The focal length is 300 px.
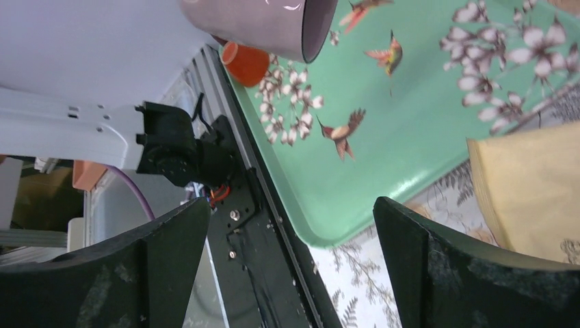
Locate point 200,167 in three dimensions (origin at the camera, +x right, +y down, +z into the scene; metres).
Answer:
(-0.124, 0.000, 0.394)

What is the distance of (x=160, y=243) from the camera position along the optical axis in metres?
0.10

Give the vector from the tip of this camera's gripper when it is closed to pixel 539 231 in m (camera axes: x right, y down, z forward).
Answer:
(0.171, 0.026, 0.051)

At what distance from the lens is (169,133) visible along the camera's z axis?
13.79 inches

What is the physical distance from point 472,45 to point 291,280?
1.019 ft

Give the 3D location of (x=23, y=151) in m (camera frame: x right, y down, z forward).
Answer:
(-0.267, -0.016, 0.290)

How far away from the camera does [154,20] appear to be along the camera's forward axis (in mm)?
558

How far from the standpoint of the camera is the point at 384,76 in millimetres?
332

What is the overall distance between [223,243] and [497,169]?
0.34 metres

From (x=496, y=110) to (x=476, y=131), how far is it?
2.4 centimetres

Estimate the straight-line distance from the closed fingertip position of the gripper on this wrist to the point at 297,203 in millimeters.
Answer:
214

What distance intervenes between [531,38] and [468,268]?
0.919 feet

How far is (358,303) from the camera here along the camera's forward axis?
0.29 m

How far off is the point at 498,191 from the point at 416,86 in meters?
0.14

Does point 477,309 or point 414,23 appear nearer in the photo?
point 477,309

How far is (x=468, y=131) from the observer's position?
265 millimetres

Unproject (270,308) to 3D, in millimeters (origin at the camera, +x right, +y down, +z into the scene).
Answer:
(-27, 168, 351)

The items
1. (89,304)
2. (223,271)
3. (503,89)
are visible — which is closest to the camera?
(89,304)

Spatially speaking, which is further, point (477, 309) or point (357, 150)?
point (357, 150)

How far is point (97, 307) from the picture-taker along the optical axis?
6.7 cm

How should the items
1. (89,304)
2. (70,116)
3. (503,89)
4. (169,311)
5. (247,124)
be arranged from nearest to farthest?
(89,304)
(169,311)
(503,89)
(70,116)
(247,124)

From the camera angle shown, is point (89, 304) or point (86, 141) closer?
point (89, 304)

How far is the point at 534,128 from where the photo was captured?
0.775ft

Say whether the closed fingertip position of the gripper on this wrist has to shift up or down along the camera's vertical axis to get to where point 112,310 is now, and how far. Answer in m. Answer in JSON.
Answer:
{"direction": "down", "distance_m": 0.017}

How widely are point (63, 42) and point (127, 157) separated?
389 millimetres

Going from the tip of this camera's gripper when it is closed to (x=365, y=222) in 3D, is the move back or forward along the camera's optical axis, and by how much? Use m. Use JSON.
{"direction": "forward", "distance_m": 0.152}

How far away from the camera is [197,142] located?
406mm
